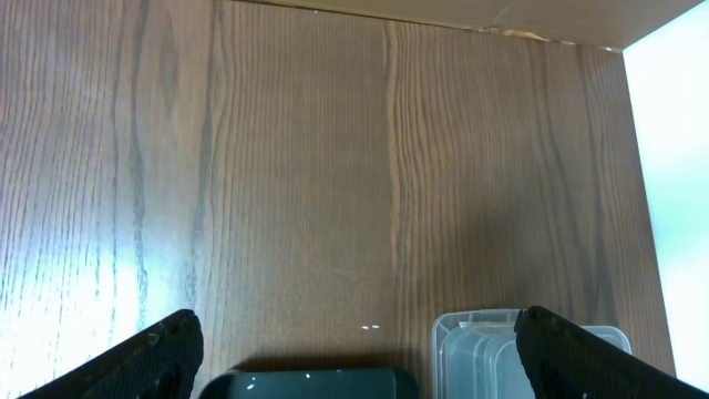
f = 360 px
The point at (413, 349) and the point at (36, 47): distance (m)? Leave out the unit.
0.472
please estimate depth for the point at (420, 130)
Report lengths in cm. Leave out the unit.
41.3
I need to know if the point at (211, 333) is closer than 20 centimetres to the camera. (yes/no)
No
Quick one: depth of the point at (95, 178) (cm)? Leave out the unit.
33.1
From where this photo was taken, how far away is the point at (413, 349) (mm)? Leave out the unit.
366
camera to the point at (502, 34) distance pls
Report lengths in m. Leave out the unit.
0.463
